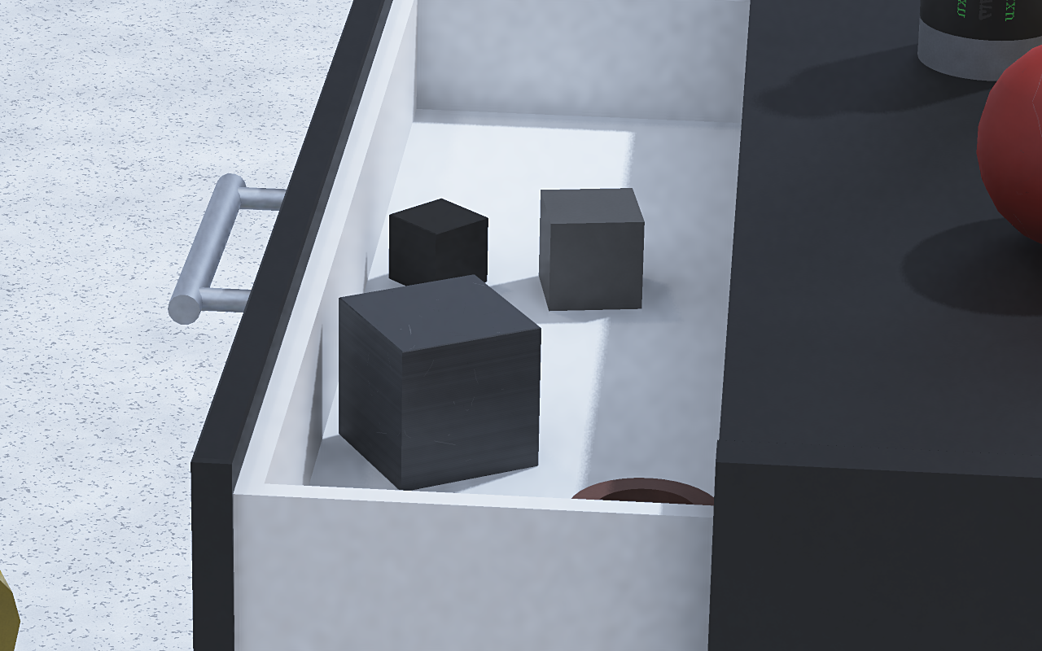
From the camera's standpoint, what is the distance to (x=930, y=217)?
4.342ft

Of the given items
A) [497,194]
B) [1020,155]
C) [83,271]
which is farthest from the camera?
[83,271]

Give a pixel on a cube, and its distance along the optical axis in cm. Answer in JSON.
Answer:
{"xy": [591, 249], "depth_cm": 144.3}

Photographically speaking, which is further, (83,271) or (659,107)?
(83,271)

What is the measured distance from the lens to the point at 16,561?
2037mm

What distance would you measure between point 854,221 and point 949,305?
0.07 metres

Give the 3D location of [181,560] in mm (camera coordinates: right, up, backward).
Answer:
(-169, -117, -2042)

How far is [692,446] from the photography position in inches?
53.03

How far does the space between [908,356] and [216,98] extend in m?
1.49

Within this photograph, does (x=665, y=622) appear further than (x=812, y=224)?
No

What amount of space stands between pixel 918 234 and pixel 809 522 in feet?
0.61

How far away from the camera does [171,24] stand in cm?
279.7

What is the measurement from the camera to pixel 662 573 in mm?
1188

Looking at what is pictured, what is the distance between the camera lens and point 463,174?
157.3 cm

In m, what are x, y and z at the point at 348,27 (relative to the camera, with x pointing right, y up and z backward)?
(-0.065, 0.112, -1.539)

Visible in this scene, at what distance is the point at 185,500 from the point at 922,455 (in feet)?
3.27

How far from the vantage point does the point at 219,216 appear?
56.31 inches

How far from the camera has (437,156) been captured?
5.217 feet
